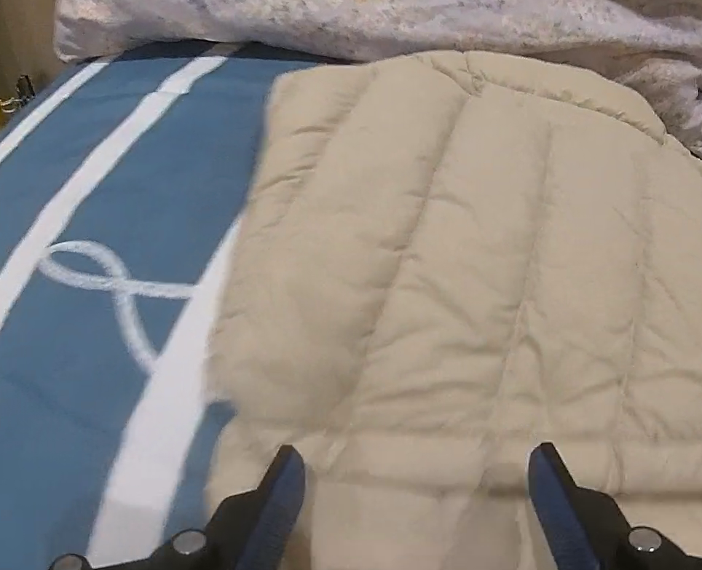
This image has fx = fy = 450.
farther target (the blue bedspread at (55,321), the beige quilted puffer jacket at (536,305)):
the blue bedspread
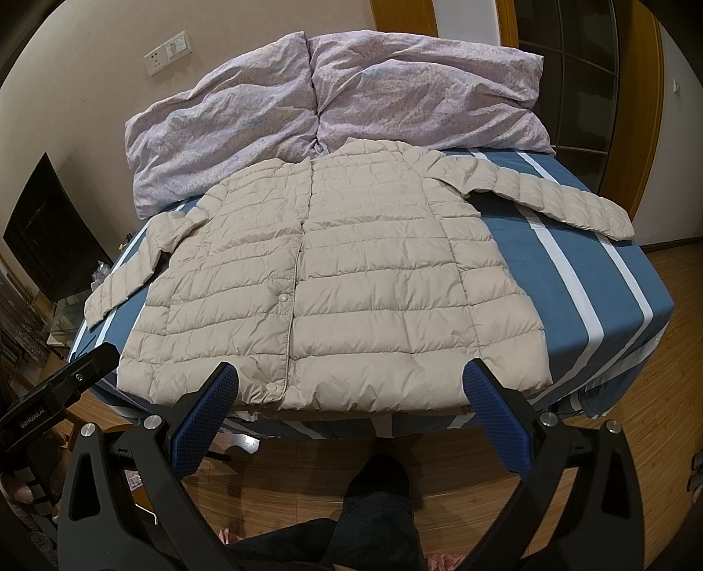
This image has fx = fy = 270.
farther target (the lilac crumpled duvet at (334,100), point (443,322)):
the lilac crumpled duvet at (334,100)
